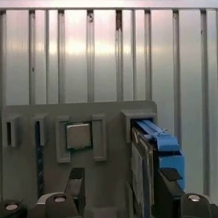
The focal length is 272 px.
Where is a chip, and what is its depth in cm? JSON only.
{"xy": [79, 137], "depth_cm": 35.2}
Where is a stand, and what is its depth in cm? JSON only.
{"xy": [24, 115], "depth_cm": 35.8}
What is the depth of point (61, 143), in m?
0.35
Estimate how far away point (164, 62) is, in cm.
37.7
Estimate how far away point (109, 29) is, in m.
0.38
